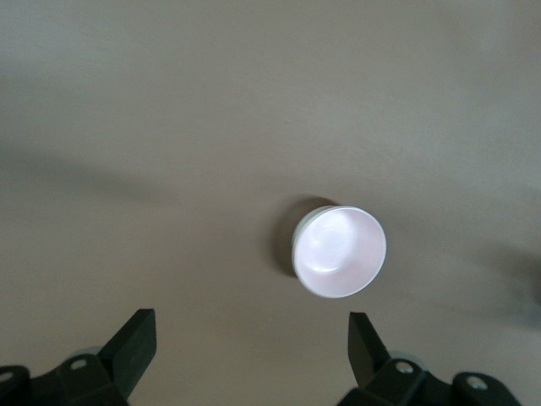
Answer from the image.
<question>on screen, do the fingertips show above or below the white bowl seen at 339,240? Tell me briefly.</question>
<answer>In the frame, the fingertips are below the white bowl seen at 339,240.</answer>
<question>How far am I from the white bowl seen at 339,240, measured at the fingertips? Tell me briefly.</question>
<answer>The distance separating the white bowl seen at 339,240 from the fingertips is 286 mm.</answer>
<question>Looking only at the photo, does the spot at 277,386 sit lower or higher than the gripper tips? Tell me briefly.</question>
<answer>The spot at 277,386 is lower in the photo.</answer>
